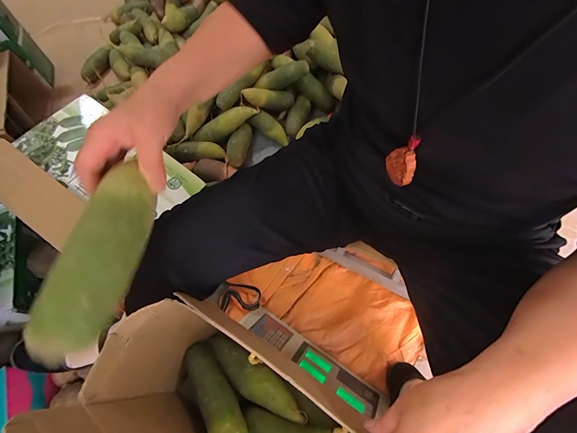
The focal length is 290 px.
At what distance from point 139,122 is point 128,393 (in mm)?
329

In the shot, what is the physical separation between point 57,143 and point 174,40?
1.954ft

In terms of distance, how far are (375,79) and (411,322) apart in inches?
22.37

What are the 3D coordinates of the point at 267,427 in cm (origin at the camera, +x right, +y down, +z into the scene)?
(-3.0, 29.8, 41.3)

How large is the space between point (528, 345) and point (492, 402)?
55 millimetres

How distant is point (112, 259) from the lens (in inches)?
9.44

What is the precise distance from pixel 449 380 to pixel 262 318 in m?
0.46

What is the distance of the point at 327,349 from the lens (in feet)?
2.11

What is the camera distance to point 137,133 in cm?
28.0

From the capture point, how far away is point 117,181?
10.93 inches

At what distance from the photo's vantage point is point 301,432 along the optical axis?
407 mm

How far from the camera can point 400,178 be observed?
0.29 m

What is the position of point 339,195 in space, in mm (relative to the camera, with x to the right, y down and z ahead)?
(72, -29, 413)

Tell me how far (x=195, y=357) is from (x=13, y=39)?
3.785ft

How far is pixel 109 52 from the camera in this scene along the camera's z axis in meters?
1.10

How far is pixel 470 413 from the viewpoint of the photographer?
0.21 meters

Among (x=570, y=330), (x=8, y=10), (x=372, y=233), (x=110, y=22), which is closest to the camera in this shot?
(x=570, y=330)

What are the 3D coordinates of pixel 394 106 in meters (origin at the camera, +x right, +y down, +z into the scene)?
(0.094, -0.096, 0.257)

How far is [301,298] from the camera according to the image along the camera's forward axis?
690 millimetres

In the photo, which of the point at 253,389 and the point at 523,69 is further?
the point at 253,389

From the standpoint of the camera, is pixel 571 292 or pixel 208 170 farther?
pixel 208 170

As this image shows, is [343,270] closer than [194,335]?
No

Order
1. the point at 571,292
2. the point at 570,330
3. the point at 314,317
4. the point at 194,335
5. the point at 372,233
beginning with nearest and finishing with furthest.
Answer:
the point at 570,330
the point at 571,292
the point at 372,233
the point at 194,335
the point at 314,317
